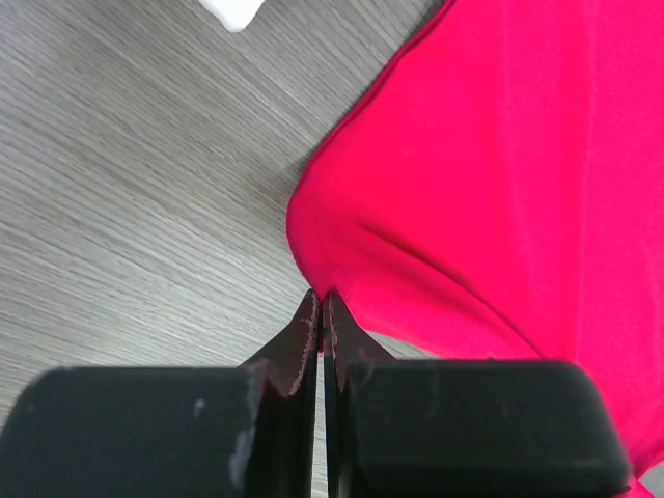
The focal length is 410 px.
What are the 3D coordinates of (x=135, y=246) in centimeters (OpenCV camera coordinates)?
(-8.8, -0.2, 18.0)

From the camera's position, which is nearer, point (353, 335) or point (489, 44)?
point (353, 335)

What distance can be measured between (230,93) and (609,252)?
282mm

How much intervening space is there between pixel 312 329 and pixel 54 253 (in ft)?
0.425

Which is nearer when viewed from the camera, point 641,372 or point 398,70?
point 398,70

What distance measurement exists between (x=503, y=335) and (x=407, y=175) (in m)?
0.149

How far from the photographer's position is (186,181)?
0.577 ft

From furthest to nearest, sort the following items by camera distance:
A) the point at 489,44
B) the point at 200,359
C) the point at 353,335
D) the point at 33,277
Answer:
the point at 200,359, the point at 489,44, the point at 33,277, the point at 353,335

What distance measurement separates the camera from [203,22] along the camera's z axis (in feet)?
0.503

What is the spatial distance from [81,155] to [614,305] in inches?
14.72

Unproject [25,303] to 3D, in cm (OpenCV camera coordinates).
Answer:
(-13.3, 2.3, 17.5)

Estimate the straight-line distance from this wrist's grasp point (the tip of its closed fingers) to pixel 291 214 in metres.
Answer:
0.064

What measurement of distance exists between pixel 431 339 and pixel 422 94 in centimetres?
15.0

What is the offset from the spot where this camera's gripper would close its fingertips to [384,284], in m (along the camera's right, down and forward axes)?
(0.033, 0.001, 0.089)

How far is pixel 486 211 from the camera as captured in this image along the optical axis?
23.8cm

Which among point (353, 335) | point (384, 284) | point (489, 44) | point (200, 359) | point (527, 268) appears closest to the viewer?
point (353, 335)

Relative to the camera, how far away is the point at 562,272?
28.4cm

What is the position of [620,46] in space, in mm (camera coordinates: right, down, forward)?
(157, -112, 220)

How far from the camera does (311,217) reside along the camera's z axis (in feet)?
0.667

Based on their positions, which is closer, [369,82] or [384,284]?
[369,82]

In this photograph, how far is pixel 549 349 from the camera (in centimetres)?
31.4

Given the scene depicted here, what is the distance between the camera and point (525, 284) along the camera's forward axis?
275 mm

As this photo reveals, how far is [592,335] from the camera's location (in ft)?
1.082

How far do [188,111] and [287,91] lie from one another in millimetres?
42

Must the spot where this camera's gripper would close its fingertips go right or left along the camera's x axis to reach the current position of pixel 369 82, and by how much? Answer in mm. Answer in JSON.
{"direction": "right", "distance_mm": 20}

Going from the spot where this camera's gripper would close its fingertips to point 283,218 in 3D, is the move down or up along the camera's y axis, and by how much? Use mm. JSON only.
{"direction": "up", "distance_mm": 34}

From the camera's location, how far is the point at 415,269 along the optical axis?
0.242 meters
